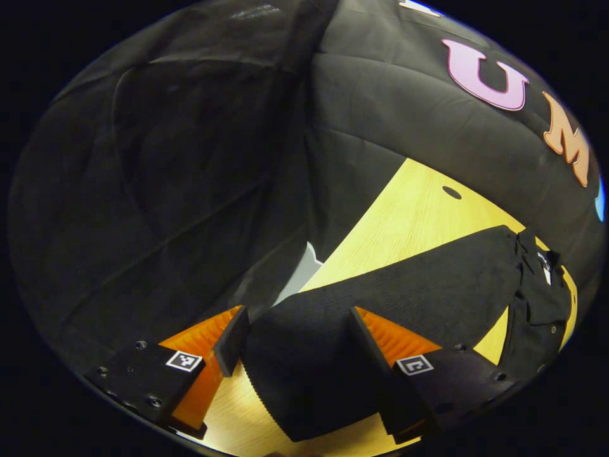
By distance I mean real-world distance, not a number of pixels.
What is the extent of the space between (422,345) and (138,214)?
0.46 m

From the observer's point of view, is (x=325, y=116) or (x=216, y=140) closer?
(x=216, y=140)

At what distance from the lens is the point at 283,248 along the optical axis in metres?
0.85

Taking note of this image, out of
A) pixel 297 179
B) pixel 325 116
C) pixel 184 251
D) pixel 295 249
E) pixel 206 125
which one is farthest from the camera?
pixel 295 249

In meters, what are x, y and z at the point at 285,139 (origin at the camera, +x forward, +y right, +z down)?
(0.598, -0.061, -0.331)

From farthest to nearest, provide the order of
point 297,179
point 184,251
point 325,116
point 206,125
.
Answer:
point 297,179
point 325,116
point 184,251
point 206,125

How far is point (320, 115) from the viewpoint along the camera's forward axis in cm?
58.1

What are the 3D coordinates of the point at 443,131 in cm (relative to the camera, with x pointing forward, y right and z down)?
(39.5, 38.5, -30.8)

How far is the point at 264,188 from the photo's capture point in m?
0.61

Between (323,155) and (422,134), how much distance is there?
0.35 meters

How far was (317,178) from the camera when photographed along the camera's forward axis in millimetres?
764

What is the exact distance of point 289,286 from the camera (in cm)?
99.7

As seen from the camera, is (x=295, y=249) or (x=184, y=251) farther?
(x=295, y=249)

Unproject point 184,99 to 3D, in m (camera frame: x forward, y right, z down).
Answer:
(0.245, -0.219, -0.268)

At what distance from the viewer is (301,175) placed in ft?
2.46

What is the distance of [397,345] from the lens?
0.08 meters

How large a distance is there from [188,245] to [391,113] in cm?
69.2

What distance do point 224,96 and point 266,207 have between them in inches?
16.36

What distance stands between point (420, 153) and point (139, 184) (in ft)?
2.27

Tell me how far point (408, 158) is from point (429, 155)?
2.95 inches

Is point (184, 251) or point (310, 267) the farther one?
point (310, 267)

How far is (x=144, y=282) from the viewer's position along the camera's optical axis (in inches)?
13.87

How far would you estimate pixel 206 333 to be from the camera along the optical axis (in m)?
0.09
